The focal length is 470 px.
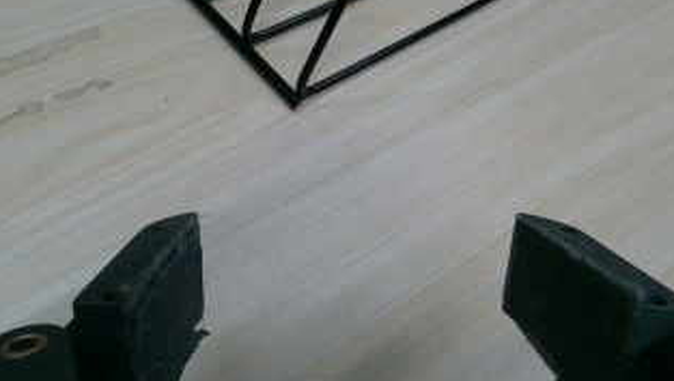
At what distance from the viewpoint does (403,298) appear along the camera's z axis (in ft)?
0.450

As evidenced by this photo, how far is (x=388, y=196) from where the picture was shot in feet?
0.507

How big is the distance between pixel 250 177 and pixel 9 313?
78 millimetres

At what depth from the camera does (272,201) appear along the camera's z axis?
0.148m

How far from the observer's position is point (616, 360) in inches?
2.79

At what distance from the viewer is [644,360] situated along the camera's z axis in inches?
2.73

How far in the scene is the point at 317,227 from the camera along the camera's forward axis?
0.477 ft

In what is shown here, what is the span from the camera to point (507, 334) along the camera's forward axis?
13.6 cm

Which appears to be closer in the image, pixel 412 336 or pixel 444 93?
pixel 412 336

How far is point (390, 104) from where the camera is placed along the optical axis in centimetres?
17.5

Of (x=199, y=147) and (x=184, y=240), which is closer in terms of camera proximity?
(x=184, y=240)

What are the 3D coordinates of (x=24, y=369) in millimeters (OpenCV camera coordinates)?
(-39, 22, 55)

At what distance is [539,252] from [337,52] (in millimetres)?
123

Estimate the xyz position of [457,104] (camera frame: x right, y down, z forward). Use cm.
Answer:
(4.5, -3.2, 18.0)

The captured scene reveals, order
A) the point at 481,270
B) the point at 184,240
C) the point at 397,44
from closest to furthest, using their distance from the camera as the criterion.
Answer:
1. the point at 184,240
2. the point at 481,270
3. the point at 397,44

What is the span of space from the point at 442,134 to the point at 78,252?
0.126 meters

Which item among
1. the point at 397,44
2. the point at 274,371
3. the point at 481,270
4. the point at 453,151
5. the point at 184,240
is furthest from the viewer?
the point at 397,44

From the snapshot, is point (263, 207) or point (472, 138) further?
point (472, 138)

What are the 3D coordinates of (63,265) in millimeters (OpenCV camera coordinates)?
(-78, 21, 128)

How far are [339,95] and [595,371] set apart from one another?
12.5 cm

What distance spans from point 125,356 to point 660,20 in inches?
10.22

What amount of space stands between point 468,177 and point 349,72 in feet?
0.196

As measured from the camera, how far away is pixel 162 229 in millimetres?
82
